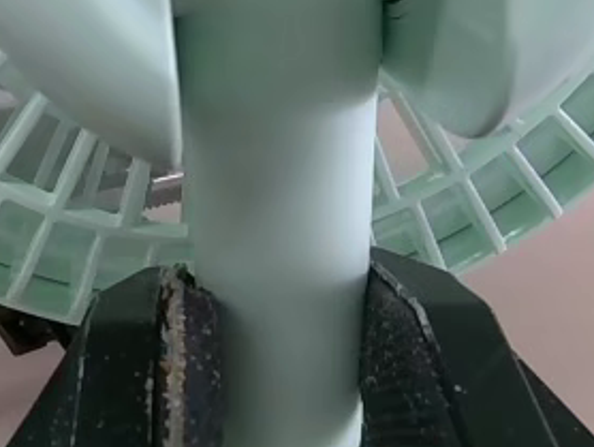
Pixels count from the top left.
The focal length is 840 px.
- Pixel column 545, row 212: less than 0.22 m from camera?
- Yes.
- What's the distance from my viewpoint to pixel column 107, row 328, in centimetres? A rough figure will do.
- Pixel column 107, row 328 sits about 7 cm away.
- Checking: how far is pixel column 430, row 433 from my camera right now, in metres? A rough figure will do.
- It's about 0.07 m away.
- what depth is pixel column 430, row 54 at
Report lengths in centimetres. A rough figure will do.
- It's roughly 7 cm from the lens.
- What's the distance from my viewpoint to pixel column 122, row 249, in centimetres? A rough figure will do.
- I'd estimate 11 cm.
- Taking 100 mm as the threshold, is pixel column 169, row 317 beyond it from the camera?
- No.
